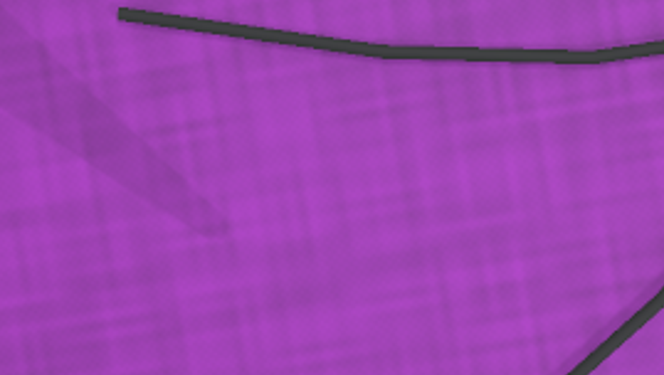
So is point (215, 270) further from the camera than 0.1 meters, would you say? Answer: Yes.
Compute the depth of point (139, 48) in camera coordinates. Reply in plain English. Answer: It's 0.228 meters away.
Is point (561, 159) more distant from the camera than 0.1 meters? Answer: Yes.
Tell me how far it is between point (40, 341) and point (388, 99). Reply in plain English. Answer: 0.094 meters
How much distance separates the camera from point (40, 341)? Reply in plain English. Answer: I'd estimate 0.227 meters.
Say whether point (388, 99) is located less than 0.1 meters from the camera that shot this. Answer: No.
